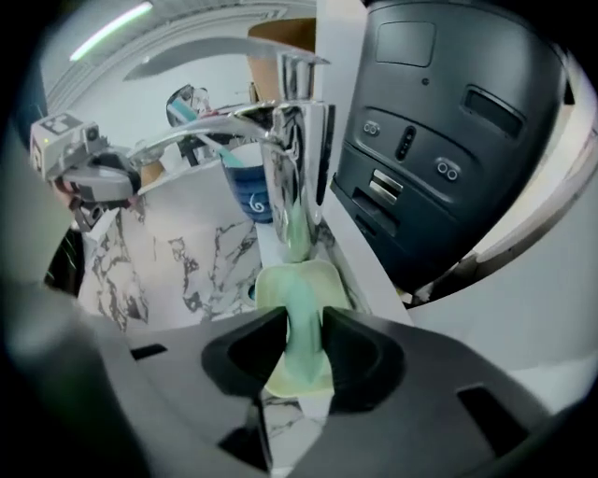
Q1. Where in the image can you see a chrome tap?
A1. column 293, row 169

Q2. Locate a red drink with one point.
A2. No red drink in this image

Q3. At which pixel can you see the light green soap dish, and how far away, in centimeters?
A3. column 275, row 284, 14.0 centimeters

